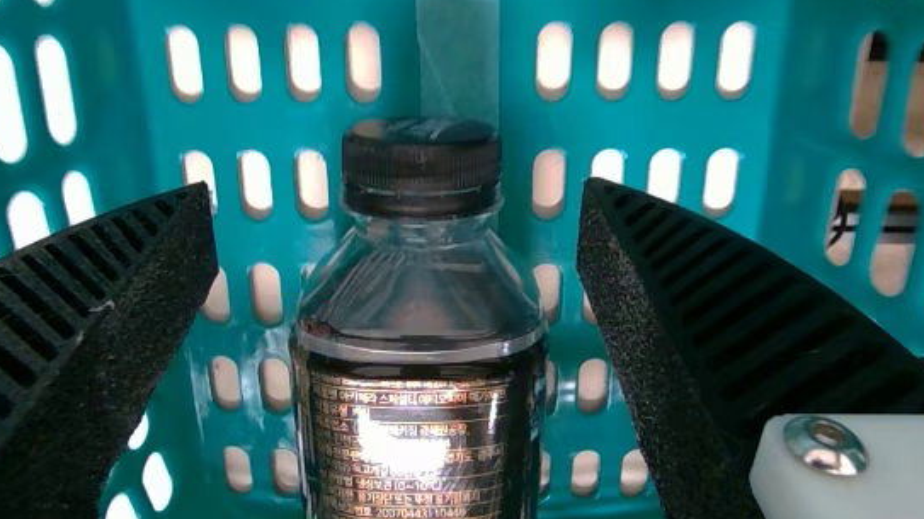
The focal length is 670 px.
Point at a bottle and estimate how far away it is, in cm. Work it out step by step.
Location: (419, 465)
Opposite edges: (291, 369), (543, 369)
Size in the image = 543 - 291 = 252 px
Physical size ≈ 6.2 cm
Depth = focal length × physical size / size in the image = 670 × 6.2 / 252 = 16.5 cm
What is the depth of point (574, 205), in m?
0.215
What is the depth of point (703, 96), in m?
0.203
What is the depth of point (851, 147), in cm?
17.7
